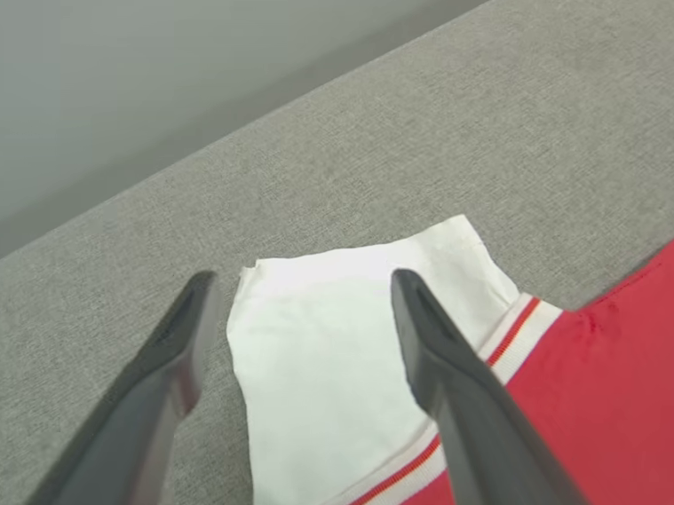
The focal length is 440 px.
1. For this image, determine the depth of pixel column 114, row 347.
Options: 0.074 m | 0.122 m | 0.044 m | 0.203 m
0.203 m
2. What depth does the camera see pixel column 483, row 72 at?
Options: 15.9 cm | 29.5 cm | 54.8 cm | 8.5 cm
29.5 cm
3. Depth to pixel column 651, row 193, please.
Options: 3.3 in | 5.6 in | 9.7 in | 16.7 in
9.7 in
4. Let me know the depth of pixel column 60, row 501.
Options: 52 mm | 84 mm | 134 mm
52 mm
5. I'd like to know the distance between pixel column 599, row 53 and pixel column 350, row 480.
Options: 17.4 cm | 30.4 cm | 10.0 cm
30.4 cm
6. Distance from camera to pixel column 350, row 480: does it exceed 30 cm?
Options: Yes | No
No
